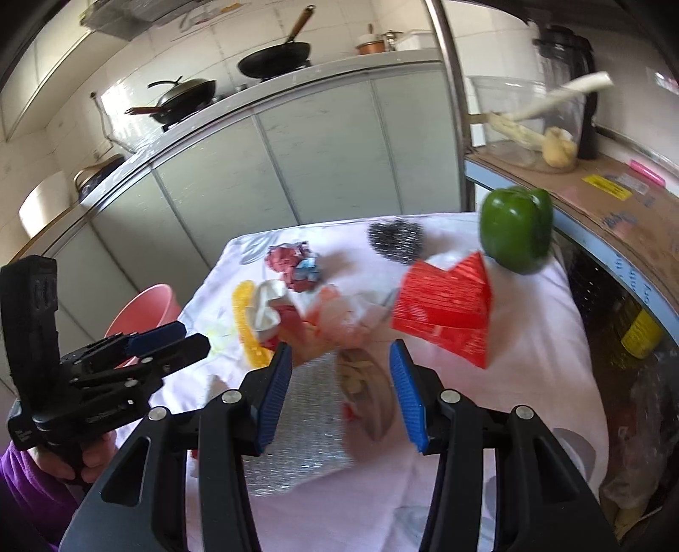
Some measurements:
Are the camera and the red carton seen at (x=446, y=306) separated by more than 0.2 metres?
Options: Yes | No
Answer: No
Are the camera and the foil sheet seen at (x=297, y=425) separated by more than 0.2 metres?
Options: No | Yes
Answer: No
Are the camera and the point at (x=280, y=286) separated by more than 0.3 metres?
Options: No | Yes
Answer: No
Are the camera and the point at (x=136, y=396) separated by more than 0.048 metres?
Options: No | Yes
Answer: Yes
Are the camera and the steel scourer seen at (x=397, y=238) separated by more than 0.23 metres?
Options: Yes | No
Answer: Yes
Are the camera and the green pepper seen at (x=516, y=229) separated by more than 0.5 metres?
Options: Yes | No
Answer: No
